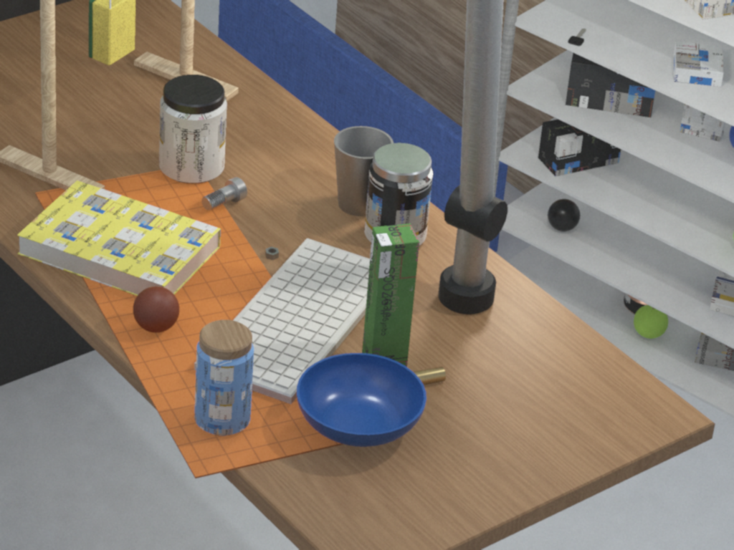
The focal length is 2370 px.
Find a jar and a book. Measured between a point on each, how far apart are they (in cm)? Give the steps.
Jar: at (399, 188), depth ~ 299.8 cm
Book: at (118, 240), depth ~ 298.4 cm
Offset in the image plane ~ 36.1 cm
Depth offset = 299.8 - 298.4 = 1.4 cm
Straight-line distance = sqrt(offset in the image plane**2 + depth offset**2) = sqrt(36.1**2 + 1.4**2) = 36.1 cm
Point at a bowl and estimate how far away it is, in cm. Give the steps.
Position in the image: (360, 399)
Edge pixels: (297, 399), (426, 399)
Size in pixels = 426 - 297 = 129 px
Physical size ~ 14.9 cm
Distance = focal length * physical size / size in pixels = 2370 * 14.9 / 129 = 273.7 cm
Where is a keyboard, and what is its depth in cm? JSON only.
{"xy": [304, 315], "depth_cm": 290.5}
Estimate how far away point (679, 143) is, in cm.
384.6
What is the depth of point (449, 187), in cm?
425.7
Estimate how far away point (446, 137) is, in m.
4.21
